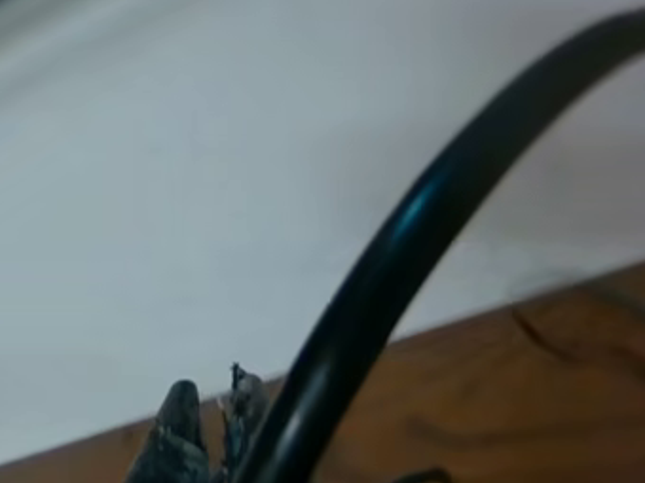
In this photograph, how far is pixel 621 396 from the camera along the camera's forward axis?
0.473 meters

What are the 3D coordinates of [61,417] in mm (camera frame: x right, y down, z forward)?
(-239, 164, 540)

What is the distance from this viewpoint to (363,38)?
313mm

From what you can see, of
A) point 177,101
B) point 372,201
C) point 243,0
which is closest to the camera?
point 243,0

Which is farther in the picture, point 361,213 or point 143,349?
point 143,349

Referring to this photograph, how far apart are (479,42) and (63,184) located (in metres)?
0.239

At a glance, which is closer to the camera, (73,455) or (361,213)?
(361,213)

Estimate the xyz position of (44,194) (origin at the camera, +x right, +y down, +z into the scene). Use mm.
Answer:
(-163, -28, 340)

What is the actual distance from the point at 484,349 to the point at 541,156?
17.6 centimetres

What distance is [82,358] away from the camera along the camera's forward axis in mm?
474

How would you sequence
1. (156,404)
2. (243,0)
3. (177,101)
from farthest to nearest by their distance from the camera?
(156,404), (177,101), (243,0)

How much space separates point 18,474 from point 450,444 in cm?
41.5

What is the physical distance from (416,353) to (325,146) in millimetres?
238

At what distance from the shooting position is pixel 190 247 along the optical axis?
0.401 m

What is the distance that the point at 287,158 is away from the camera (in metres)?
0.361

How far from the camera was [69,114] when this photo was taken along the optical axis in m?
0.305

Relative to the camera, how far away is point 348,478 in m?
0.492

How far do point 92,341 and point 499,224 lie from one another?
310mm

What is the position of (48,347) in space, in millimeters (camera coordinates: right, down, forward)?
(-213, 84, 454)

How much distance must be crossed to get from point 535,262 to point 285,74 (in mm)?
267

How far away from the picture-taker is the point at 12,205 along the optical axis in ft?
1.118

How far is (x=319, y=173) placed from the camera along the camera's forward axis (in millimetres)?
376

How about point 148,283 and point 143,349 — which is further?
point 143,349
